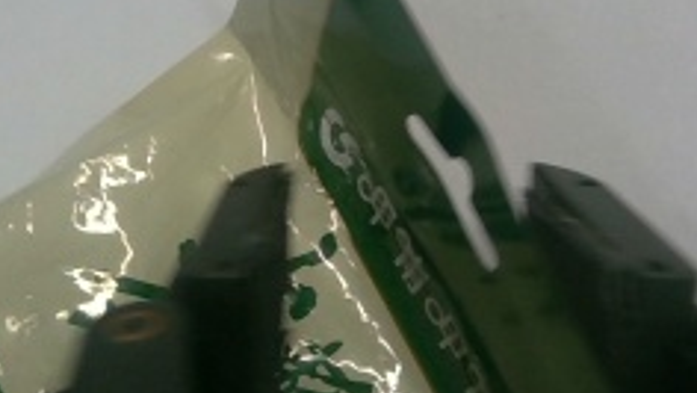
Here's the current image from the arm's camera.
Find the depth of the spot at pixel [674, 63]. approx. 133 mm
What is the distance between the camera and the spot at pixel [116, 163]? approx. 127 mm
distance camera the spot at pixel [222, 39] approx. 138 mm
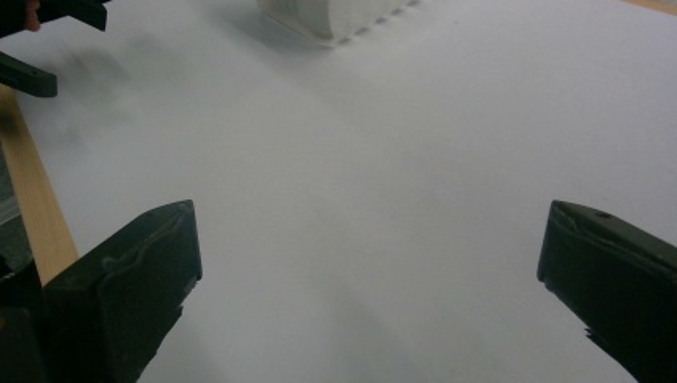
Find the depth of the spot at pixel [350, 63]. approx. 313 mm
What is the distance between the camera and the spot at pixel [292, 249]? approx. 208 mm
distance camera the spot at pixel [168, 15] approx. 399 mm
